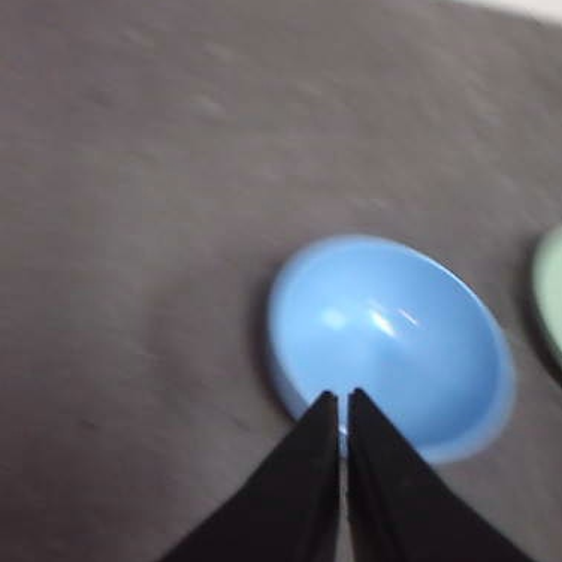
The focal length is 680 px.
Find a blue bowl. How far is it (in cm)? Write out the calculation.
Position in the image: (368, 314)
Endpoints: (269, 309), (512, 382)
Size in pixels = √((512 − 269)² + (382 − 309)²) = 254 px
Real size ≈ 13.9 cm
Distance from the camera = focal length × real size ÷ size in pixels = 680 × 13.9 ÷ 254 = 37.2 cm
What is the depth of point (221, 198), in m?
0.452
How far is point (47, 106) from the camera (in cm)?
44.7
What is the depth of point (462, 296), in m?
0.403
